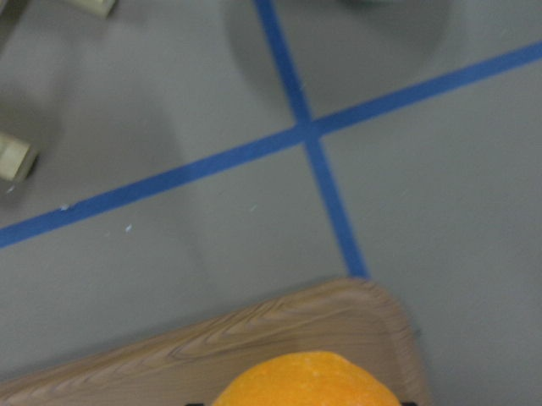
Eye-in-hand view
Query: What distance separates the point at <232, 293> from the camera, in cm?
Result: 21 centimeters
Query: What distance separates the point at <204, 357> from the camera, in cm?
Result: 19 centimeters
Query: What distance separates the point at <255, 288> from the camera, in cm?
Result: 21 centimeters
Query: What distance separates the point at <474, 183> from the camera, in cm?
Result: 22 centimeters
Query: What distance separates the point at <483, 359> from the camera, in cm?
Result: 21 centimeters
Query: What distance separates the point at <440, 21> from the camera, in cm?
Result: 23 centimeters
